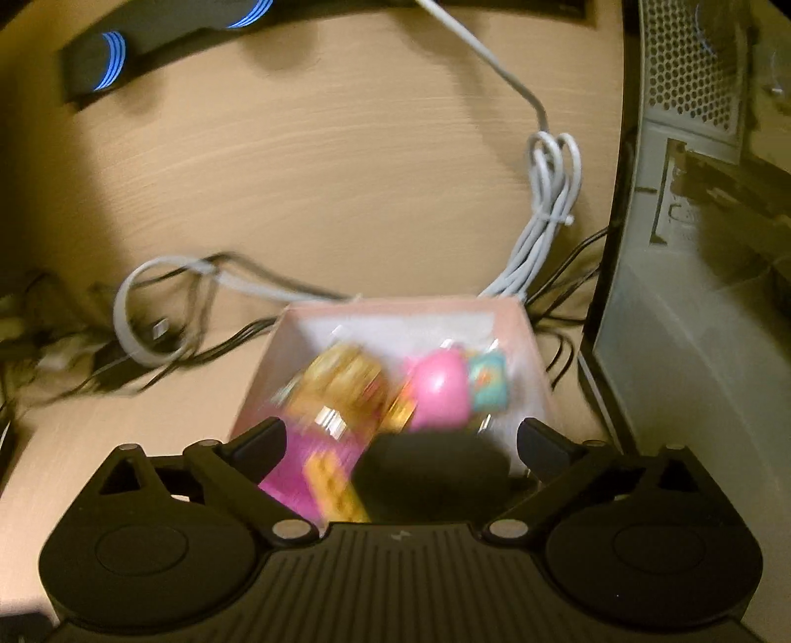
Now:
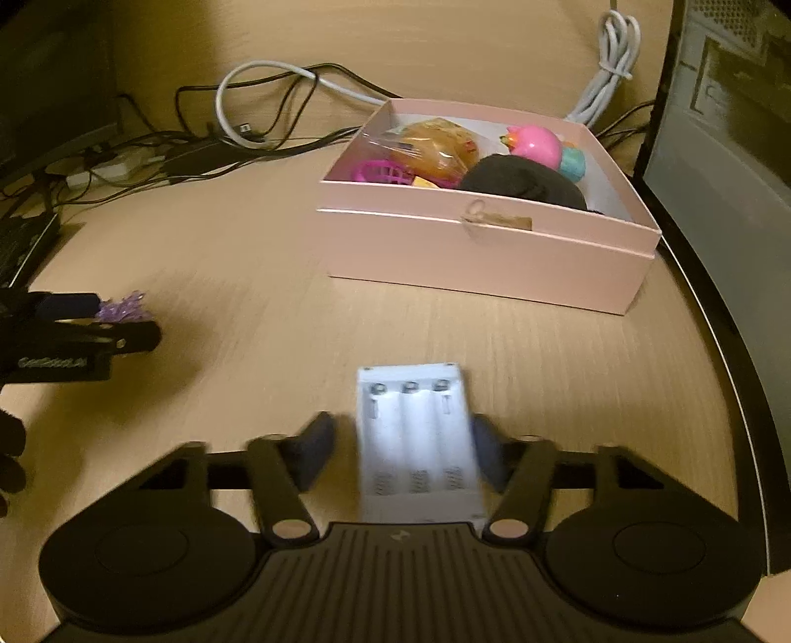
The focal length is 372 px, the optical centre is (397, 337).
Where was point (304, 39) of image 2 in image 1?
[195, 226]
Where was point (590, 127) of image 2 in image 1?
[527, 289]
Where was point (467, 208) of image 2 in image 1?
hidden
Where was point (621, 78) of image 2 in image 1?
[559, 224]
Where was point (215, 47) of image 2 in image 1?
[115, 235]
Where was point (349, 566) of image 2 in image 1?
on the gripper
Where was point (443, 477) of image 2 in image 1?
out of view
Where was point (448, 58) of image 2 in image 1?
[351, 230]
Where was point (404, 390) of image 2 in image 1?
out of view
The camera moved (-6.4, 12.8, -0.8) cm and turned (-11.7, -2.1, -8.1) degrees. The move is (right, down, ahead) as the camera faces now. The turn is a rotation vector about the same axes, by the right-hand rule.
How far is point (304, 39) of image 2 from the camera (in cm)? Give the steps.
In image 1: (195, 226)
Lens distortion: too large to triangulate
Depth by eye ≈ 29.8 cm
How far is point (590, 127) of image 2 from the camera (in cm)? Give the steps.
In image 1: (527, 289)
Lens distortion: too large to triangulate
Depth by eye ≈ 29.9 cm
